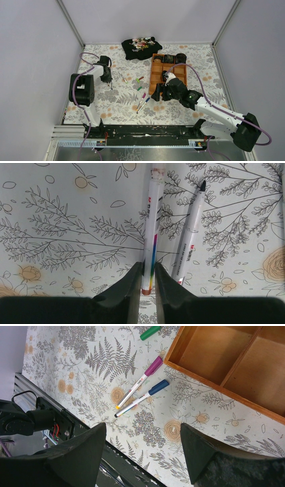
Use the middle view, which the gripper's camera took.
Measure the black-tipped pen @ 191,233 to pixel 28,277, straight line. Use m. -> The segment joining the black-tipped pen @ 191,233 and pixel 28,277 has a length of 0.160 m.
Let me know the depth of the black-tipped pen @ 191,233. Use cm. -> The distance from the camera to the black-tipped pen @ 191,233 is 13.6 cm.
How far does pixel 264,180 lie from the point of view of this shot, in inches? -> Looking through the camera, pixel 264,180 is about 4.4 in away.
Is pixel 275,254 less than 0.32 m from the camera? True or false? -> True.
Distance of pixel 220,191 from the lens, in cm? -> The camera sees pixel 220,191 at a depth of 11.8 cm.
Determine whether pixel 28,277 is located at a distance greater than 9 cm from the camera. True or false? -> True.
